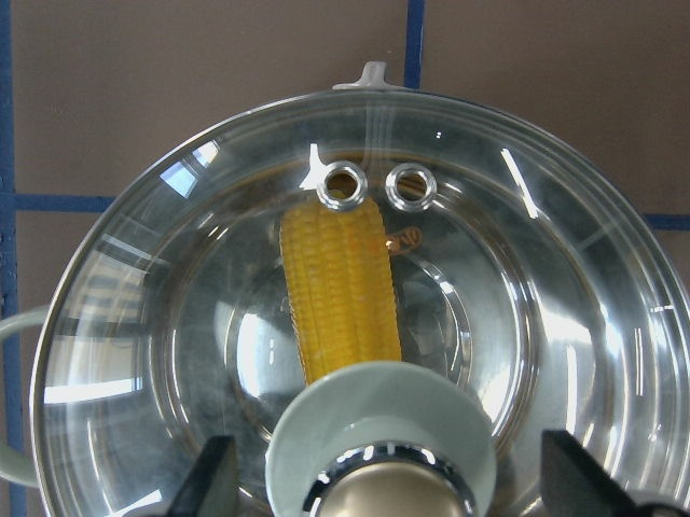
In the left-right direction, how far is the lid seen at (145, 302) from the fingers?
95 millimeters left.

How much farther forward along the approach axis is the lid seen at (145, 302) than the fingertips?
47 millimeters.

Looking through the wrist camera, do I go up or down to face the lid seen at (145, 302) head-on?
Up.

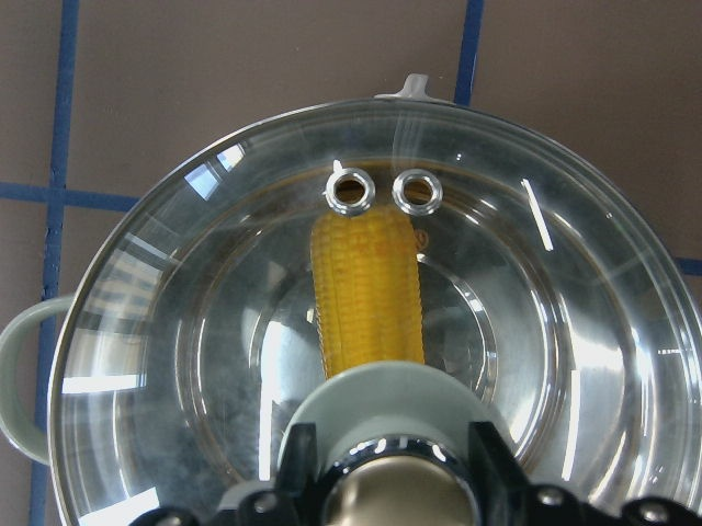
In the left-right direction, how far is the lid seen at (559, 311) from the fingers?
86 millimeters right.

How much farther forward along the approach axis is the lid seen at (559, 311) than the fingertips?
84 millimeters.

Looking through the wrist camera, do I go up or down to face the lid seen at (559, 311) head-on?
Up.

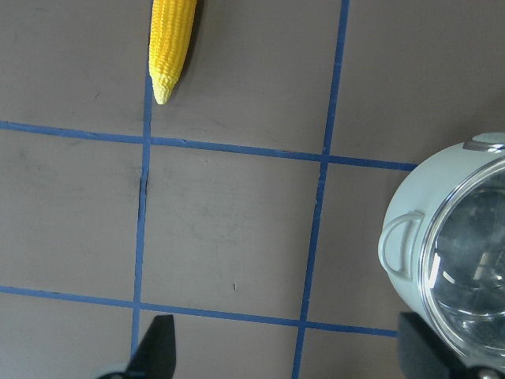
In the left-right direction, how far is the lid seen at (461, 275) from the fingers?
243 millimeters right.

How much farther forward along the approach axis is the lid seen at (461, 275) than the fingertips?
281 millimeters.

